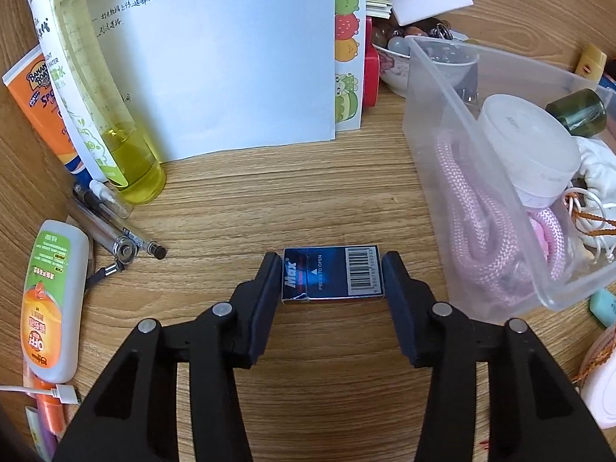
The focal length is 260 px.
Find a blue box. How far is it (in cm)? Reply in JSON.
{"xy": [332, 275], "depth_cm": 11.5}
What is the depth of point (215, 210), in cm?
14.9
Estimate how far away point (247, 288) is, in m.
0.09
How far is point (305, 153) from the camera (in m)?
0.18
